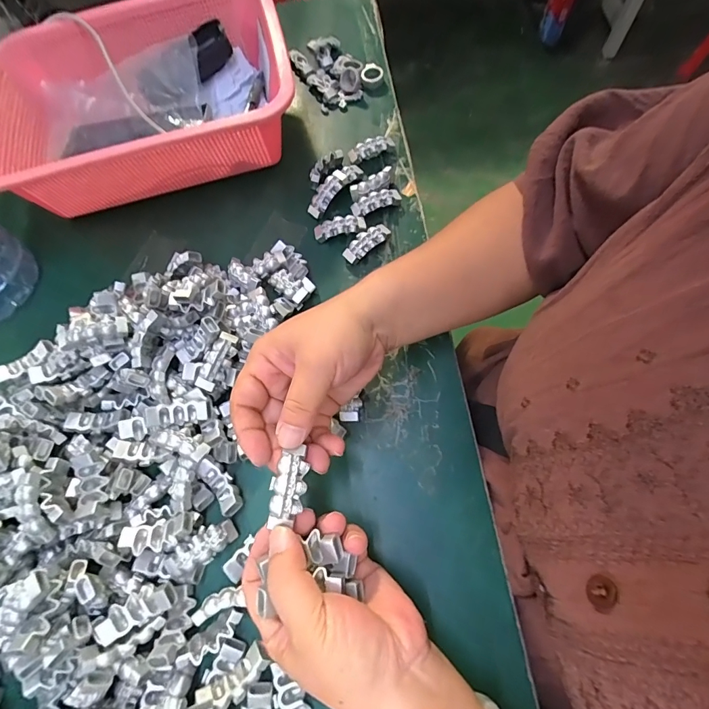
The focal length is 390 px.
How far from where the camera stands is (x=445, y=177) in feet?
4.285

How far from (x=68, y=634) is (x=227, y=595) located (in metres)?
0.095

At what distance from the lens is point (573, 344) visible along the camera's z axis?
0.674 ft

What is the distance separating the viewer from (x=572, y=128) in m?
0.293

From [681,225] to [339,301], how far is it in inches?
6.98

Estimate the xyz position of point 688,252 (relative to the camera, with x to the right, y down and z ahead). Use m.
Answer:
(0.142, -0.044, 0.168)

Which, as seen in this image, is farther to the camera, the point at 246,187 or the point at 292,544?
the point at 246,187

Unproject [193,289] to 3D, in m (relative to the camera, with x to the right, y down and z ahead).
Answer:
(-0.131, -0.053, 0.321)

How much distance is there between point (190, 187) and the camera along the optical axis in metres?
0.411

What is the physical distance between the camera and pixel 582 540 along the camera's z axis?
184 mm

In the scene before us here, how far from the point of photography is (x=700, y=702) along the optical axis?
0.436 feet

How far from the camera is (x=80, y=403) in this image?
0.329m

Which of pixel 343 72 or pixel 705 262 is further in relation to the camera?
pixel 343 72

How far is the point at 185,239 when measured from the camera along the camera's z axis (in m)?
0.399

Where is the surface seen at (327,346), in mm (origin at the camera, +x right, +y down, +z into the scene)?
(-16, -5, 233)

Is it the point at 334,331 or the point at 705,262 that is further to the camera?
the point at 334,331

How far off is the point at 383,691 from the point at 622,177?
30.4 centimetres

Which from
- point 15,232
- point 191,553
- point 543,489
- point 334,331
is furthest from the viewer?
point 15,232

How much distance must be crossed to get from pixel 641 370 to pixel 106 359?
355 millimetres

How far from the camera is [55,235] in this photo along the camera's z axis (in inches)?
16.35

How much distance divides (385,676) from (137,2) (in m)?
0.616

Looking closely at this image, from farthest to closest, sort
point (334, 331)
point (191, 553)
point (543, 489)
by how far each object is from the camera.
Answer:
1. point (191, 553)
2. point (334, 331)
3. point (543, 489)

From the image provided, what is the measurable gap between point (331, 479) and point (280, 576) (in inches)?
3.89
